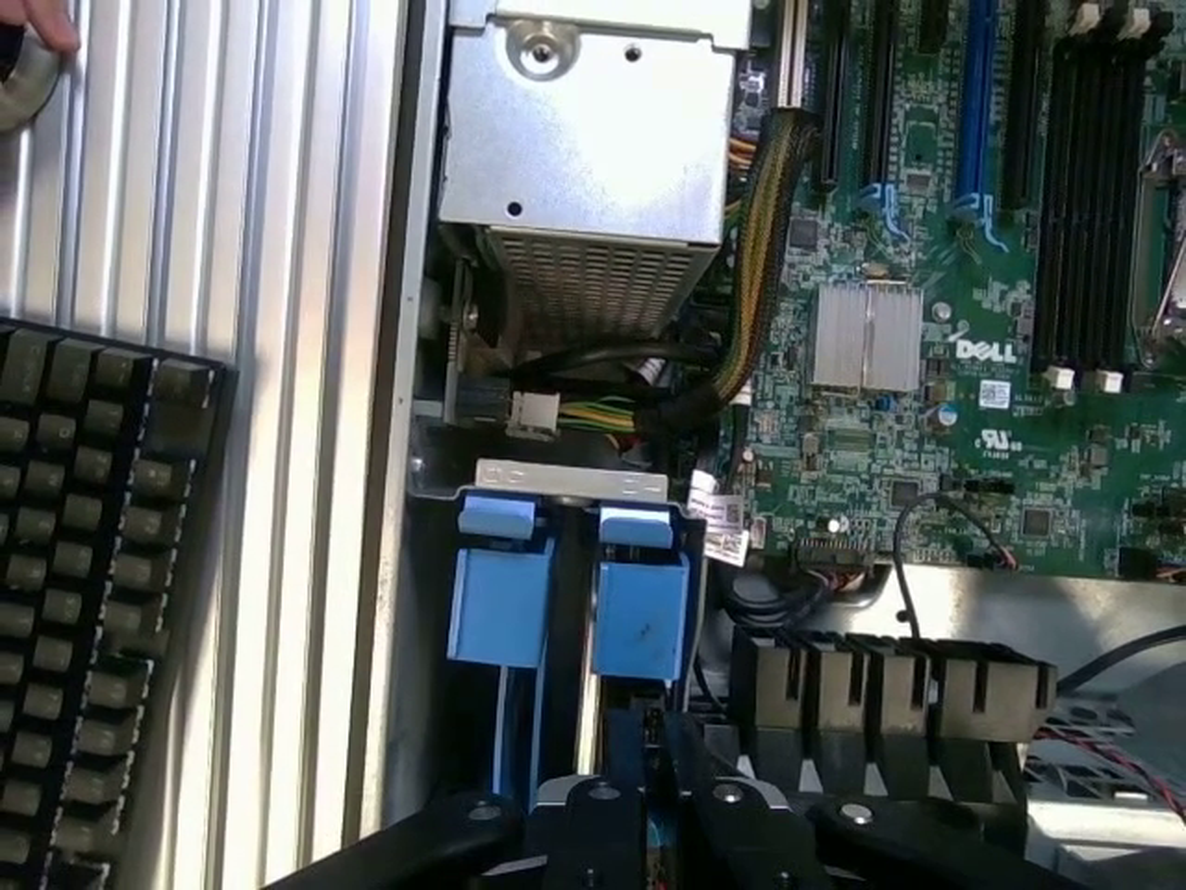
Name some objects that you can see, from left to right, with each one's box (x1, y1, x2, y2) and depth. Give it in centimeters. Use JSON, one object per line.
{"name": "black keyboard", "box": [0, 319, 233, 888], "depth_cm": 28.8}
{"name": "silver heatsink", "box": [439, 0, 751, 349], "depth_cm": 15.8}
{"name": "black cable bundle", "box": [634, 109, 821, 436], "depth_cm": 22.4}
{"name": "green motherboard", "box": [741, 0, 1186, 578], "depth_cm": 30.6}
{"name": "silver heatsink", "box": [812, 284, 923, 393], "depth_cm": 29.8}

